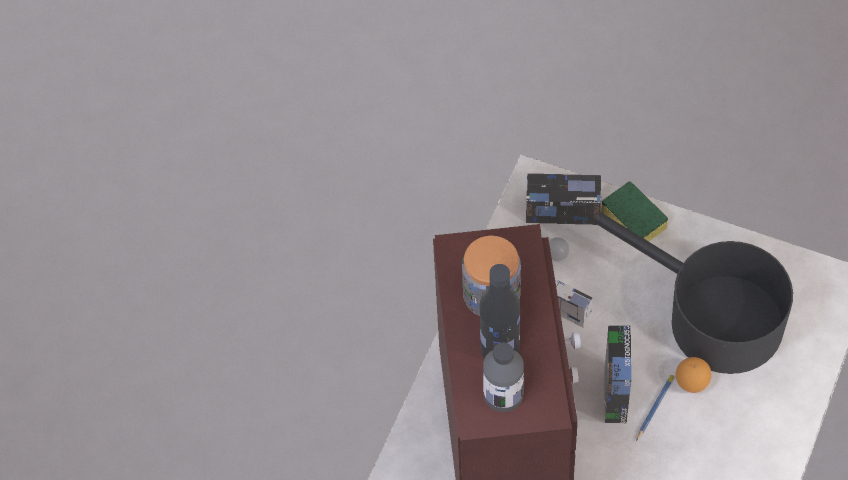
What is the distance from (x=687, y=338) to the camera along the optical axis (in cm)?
352.8

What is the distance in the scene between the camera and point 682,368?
351.3 centimetres

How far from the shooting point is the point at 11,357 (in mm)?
4436

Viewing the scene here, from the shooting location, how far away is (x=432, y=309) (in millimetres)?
4462

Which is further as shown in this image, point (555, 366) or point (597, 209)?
point (597, 209)

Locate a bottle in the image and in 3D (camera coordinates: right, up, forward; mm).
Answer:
[499,312], at (111, -106, 3045)

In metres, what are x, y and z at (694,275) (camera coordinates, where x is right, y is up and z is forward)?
(0.471, -0.062, 3.619)

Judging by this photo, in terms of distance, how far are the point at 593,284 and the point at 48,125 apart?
63.78 inches

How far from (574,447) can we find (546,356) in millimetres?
154

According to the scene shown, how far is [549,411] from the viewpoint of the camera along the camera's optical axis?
3.132m

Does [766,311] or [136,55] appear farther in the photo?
[136,55]

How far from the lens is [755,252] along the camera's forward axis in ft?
11.703

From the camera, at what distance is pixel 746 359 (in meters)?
3.517

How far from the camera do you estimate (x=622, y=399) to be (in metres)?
3.442

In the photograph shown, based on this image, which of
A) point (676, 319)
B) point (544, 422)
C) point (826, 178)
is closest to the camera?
point (544, 422)

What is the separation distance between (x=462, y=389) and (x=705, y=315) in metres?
0.638

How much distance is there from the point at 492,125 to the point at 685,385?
132.5cm

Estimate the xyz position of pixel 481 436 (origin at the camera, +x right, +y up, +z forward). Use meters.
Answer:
(0.086, -0.295, 3.114)
